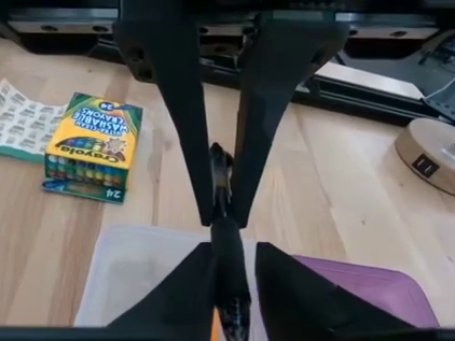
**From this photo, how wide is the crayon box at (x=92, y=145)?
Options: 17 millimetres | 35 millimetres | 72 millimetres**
72 millimetres

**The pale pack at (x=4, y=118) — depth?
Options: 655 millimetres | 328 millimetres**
328 millimetres

